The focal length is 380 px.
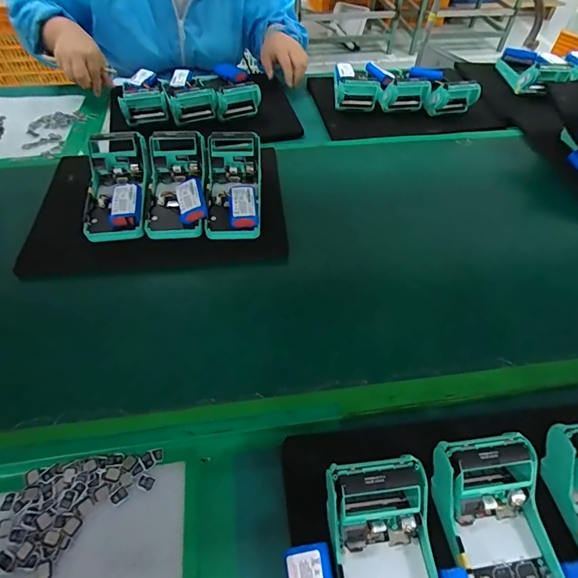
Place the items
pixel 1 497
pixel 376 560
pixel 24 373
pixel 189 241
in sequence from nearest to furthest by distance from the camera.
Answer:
pixel 376 560 < pixel 1 497 < pixel 189 241 < pixel 24 373

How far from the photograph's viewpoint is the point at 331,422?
381 mm

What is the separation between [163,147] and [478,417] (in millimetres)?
547

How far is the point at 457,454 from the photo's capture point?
1.017ft

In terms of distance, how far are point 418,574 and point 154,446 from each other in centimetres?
25.2

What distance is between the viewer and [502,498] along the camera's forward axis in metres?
0.322

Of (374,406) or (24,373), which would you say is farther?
(24,373)

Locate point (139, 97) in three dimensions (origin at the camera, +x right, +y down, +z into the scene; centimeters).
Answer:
(-25.3, -32.3, 64.4)

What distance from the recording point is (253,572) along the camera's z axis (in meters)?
0.317

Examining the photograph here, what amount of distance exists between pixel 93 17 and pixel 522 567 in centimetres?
106.4

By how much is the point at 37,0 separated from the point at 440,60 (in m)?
1.534

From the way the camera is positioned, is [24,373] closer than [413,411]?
No

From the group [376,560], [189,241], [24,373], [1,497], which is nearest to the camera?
[376,560]

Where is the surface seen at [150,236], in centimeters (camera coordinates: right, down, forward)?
(-18.3, -7.0, 50.4)

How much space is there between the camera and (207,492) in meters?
0.351

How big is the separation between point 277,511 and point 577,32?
2.112 metres

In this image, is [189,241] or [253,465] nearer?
[253,465]

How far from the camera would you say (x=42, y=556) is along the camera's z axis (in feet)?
1.030

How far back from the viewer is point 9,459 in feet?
1.150

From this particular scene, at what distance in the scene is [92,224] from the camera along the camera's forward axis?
0.500m

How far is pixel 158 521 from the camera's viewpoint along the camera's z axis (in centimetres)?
33.3

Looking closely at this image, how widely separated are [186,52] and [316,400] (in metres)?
0.847

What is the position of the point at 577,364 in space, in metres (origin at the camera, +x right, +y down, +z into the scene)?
(0.318, 0.084, 0.421)
